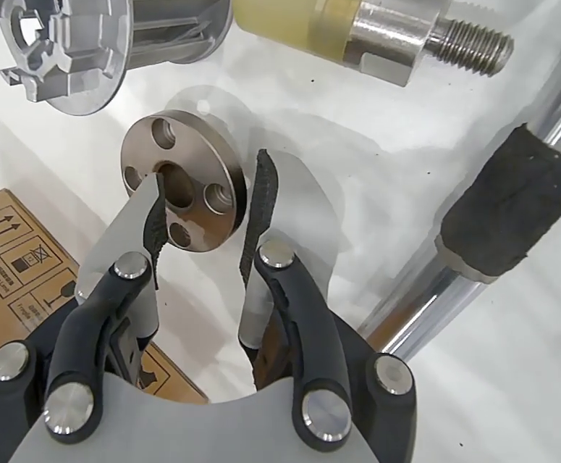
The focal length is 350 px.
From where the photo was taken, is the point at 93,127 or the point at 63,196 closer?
the point at 93,127

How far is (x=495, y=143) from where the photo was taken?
90mm

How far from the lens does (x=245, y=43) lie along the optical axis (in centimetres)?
10.3

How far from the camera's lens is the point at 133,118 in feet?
0.467

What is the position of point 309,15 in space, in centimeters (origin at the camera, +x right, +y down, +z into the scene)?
(0.7, -4.8, 7.2)

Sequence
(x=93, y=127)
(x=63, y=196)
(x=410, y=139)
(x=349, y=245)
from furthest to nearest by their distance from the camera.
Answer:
(x=63, y=196) > (x=93, y=127) > (x=349, y=245) > (x=410, y=139)

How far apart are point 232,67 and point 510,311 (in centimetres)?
11.4

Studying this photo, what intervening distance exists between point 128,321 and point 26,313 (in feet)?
0.607

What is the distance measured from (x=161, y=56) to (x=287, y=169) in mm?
53

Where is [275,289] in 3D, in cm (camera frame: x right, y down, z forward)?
(-0.2, 1.3, 8.4)

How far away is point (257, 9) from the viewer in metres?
0.075

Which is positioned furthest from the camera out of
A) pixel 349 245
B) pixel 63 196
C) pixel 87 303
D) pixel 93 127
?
pixel 63 196

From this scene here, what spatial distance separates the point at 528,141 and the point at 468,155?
1.6cm

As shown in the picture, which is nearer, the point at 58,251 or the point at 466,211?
the point at 466,211

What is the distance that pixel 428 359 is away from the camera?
0.135 m

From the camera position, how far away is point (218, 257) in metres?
0.163

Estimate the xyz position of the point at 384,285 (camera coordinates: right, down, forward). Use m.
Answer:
(0.034, 0.018, 0.128)

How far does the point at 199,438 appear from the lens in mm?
59

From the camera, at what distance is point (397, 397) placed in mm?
75

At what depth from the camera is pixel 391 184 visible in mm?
108

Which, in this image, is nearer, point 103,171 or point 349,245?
point 349,245

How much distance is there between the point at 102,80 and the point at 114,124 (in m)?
0.091
